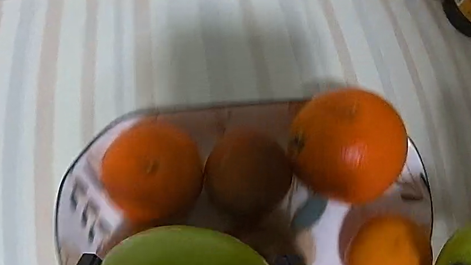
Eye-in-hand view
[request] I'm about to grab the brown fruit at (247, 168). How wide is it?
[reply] approximately 5.0 centimeters
